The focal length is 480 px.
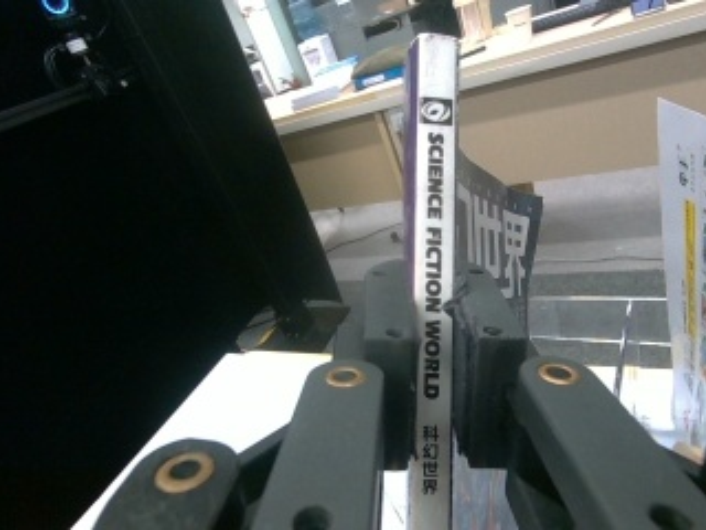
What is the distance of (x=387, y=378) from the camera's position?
3.06 inches

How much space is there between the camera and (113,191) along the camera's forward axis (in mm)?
1403

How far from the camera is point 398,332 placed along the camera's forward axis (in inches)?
3.12

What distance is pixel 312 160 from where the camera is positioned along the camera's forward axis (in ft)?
6.198

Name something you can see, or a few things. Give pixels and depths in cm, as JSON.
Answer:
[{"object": "magazine", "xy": [431, 221], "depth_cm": 8.8}]

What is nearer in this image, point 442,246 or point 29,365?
point 442,246

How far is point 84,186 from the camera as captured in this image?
4.374ft

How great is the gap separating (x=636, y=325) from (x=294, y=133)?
1.666m

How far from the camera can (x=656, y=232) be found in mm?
1626

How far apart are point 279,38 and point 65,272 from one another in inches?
159.50

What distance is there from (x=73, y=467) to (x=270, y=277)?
0.777 m

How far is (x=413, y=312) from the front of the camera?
0.086m

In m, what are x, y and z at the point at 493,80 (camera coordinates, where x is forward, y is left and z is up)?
(1.399, -0.417, 0.547)

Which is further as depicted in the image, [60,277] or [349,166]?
[349,166]

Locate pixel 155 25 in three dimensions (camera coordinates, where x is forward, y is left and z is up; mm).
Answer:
(1350, 544, 662)

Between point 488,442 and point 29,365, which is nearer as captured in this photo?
point 488,442

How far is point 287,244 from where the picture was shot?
163.9 cm

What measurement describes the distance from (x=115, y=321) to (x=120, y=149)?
49.5 centimetres
